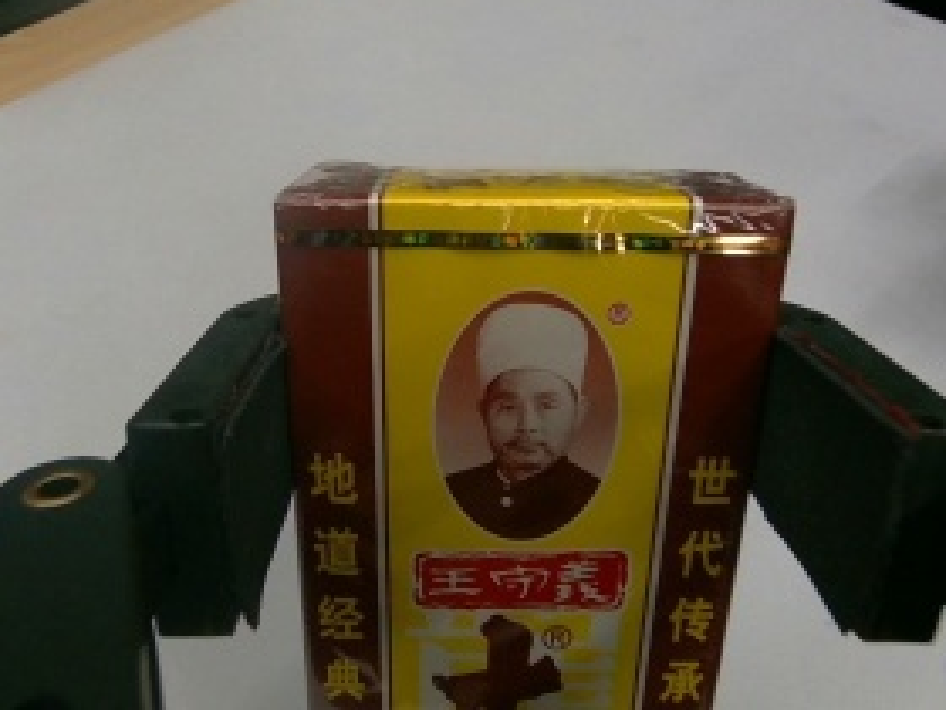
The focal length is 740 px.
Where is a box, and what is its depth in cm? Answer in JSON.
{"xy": [532, 312], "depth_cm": 8.1}
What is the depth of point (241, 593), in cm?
7.1
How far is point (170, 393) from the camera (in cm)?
7.2
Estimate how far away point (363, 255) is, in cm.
8.0
